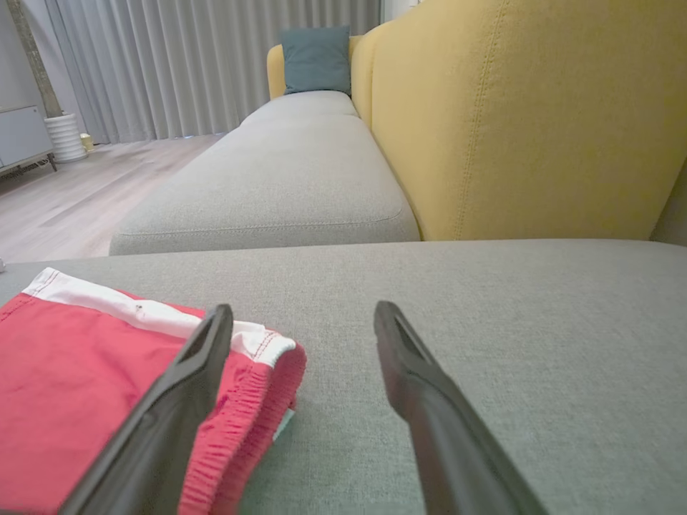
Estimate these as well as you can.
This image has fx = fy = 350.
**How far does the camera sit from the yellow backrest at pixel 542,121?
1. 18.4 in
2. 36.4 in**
1.

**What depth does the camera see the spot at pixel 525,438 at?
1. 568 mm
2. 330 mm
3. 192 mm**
3.

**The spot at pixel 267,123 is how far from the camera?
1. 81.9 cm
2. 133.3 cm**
2.

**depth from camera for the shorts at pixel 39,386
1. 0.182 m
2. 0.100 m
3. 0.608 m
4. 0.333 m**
1.

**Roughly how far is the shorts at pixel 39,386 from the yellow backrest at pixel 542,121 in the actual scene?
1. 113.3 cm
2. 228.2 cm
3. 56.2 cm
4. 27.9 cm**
3.

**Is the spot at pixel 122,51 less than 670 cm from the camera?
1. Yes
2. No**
1.

